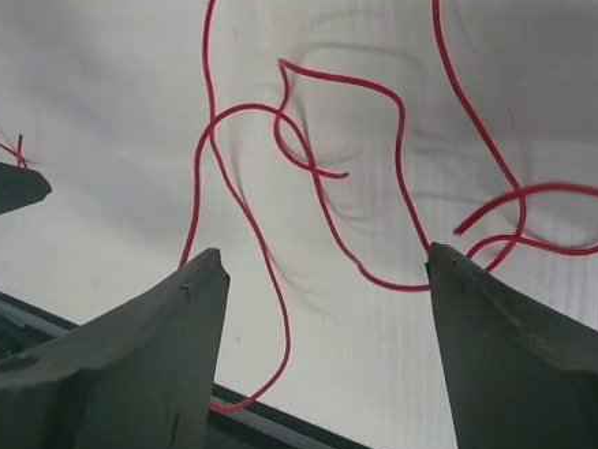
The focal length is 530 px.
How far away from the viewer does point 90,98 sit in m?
0.27

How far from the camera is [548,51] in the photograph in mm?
145

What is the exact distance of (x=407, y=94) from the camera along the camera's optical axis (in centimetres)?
17.4

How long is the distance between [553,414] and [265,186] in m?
0.17

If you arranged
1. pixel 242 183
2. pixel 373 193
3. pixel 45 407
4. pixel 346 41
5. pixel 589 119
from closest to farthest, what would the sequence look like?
pixel 45 407
pixel 589 119
pixel 346 41
pixel 373 193
pixel 242 183

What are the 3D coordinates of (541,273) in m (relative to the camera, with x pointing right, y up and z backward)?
(0.082, -0.017, -0.175)

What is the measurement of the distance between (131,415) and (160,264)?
22.1 cm

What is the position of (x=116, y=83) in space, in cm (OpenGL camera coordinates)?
(-8.6, 6.7, -25.1)

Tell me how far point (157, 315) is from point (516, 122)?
0.12m

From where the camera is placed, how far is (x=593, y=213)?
0.517ft

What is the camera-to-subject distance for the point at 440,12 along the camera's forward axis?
15.6 centimetres

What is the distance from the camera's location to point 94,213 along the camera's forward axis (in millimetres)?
308

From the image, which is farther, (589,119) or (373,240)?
(373,240)

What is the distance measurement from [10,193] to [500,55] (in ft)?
0.67

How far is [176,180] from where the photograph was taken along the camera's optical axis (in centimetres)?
25.7

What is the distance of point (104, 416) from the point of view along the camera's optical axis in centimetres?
7.0

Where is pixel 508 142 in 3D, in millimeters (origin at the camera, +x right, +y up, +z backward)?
(67, 26, -163)

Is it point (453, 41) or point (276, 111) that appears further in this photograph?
point (276, 111)

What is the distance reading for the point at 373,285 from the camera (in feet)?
0.72

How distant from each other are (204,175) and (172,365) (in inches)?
6.19

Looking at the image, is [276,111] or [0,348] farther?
[0,348]

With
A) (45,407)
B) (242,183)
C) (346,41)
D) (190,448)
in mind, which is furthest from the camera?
(242,183)

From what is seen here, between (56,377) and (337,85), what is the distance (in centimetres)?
14.7
